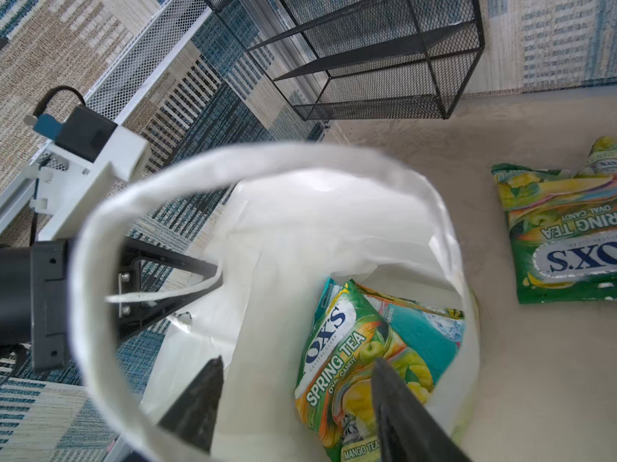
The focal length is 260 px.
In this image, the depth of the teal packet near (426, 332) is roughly 24.8 cm.
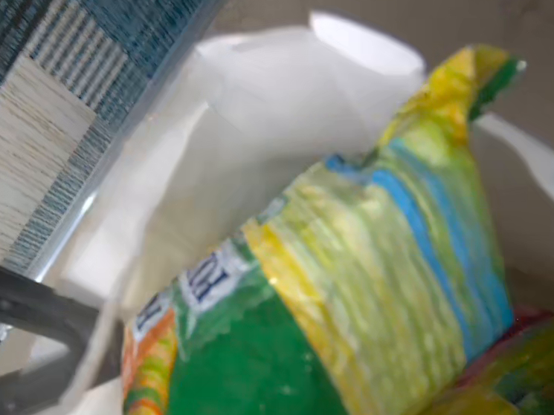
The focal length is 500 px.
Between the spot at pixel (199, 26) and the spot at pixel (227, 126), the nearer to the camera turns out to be the spot at pixel (227, 126).
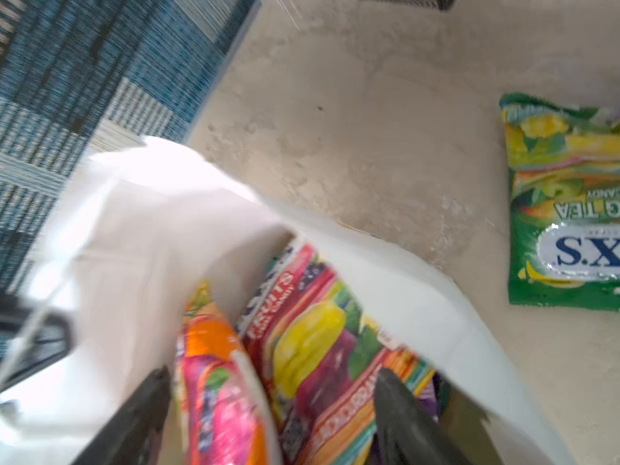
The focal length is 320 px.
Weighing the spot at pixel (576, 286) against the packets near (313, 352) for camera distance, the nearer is the packets near (313, 352).
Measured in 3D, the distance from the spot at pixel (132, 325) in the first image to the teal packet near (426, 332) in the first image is 24.2 cm.
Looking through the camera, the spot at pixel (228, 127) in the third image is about 48.3 cm away.
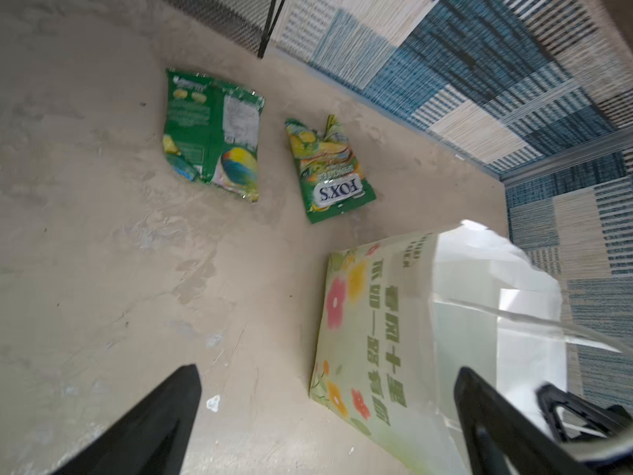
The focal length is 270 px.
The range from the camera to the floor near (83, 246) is 31.0 cm.
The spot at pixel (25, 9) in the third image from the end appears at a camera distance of 46.7 cm.
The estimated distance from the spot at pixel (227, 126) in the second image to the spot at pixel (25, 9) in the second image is 42.8 cm.
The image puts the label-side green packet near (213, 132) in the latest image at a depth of 36.7 cm.
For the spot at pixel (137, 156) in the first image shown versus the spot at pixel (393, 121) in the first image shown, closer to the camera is the spot at pixel (137, 156) in the first image shown.
